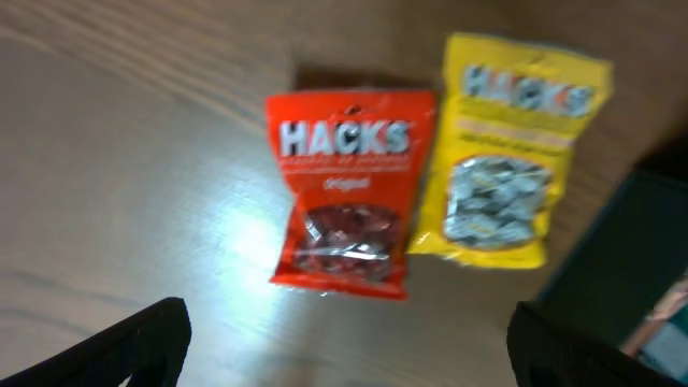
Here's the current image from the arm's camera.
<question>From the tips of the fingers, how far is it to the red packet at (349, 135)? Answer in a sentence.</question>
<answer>The separation between the fingertips and the red packet at (349, 135) measures 162 millimetres.</answer>
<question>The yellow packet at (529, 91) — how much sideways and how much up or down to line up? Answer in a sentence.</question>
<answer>Aiming the tool tip at the yellow packet at (529, 91) without moving forward requires 125 millimetres to the right and 31 millimetres up.</answer>
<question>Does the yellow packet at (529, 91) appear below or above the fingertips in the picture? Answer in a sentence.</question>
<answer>The yellow packet at (529, 91) appears above the fingertips in the picture.</answer>
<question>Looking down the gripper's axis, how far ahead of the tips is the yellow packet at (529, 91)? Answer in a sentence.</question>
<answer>Looking down the gripper's axis, the fingertips are behind the yellow packet at (529, 91) by 172 millimetres.</answer>
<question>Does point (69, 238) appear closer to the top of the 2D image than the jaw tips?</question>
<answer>Yes.</answer>
